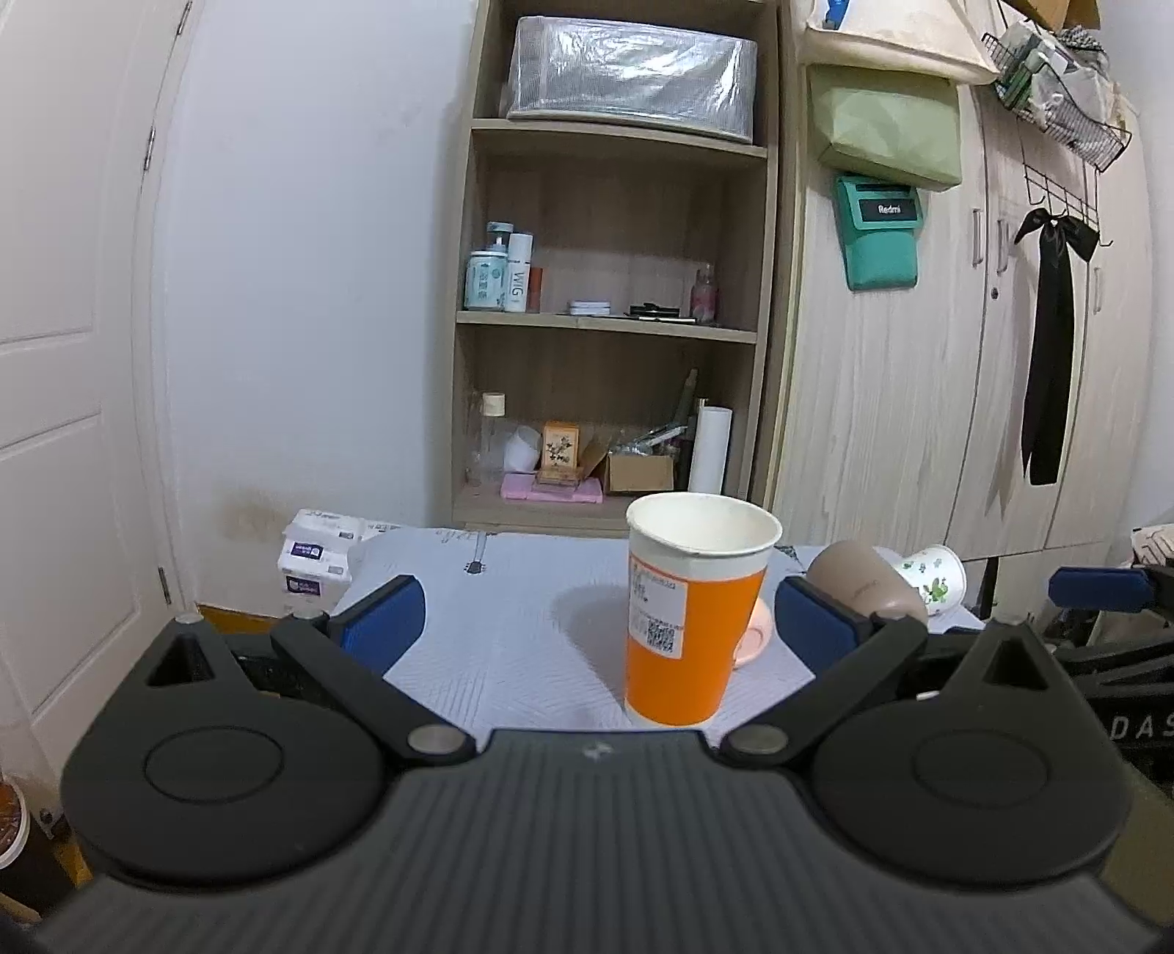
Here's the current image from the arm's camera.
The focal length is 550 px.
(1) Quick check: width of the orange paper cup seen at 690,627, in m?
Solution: Around 0.066 metres
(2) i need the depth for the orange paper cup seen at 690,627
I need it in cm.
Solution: Around 26.3 centimetres
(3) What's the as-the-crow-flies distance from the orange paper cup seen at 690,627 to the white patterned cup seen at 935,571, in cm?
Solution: Around 30.0 centimetres
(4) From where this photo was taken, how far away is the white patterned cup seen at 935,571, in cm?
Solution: Around 41.4 centimetres
